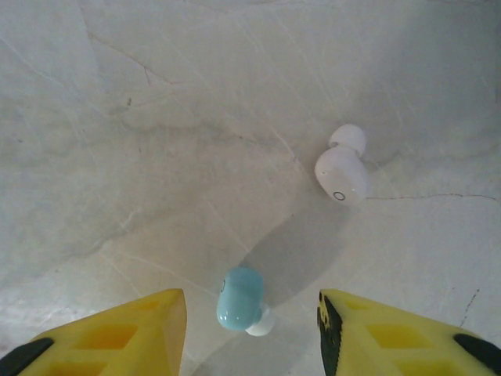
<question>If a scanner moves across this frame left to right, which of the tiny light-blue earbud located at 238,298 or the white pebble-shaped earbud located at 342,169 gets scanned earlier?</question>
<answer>the tiny light-blue earbud</answer>
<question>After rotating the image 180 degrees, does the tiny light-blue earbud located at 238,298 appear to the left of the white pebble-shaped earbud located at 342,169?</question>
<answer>no</answer>
